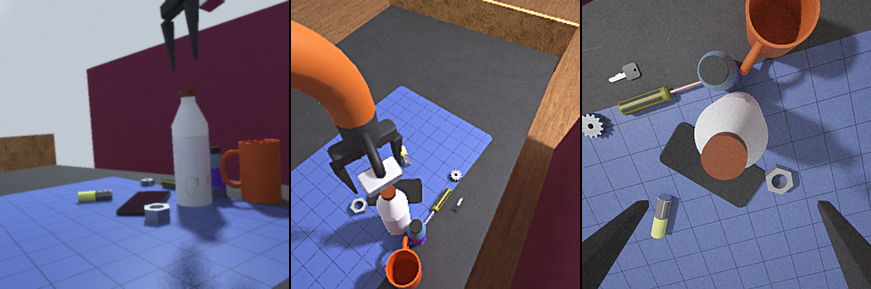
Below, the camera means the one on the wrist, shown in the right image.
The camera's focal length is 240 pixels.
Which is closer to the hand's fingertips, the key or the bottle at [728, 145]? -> The bottle.
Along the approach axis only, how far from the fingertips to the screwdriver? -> 23.1 cm.
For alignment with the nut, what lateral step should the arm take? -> 5.0 cm right.
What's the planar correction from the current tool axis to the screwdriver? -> 13.4 cm left and 2.0 cm up.
